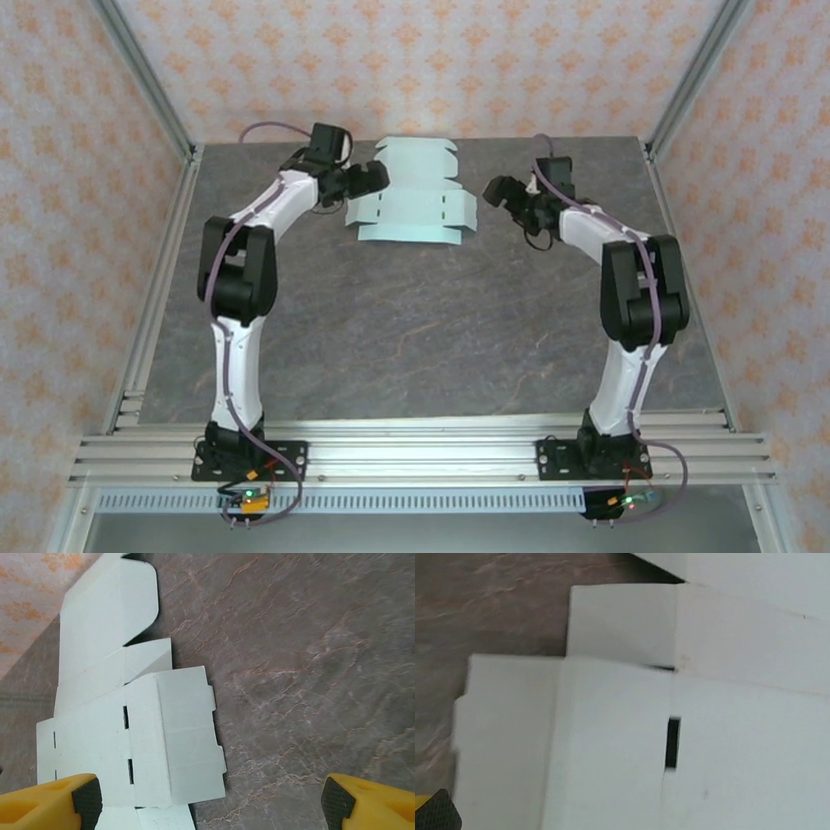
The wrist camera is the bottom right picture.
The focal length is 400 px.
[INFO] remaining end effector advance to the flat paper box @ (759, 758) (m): 0.068
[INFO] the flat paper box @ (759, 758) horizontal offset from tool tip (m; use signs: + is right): 0.048
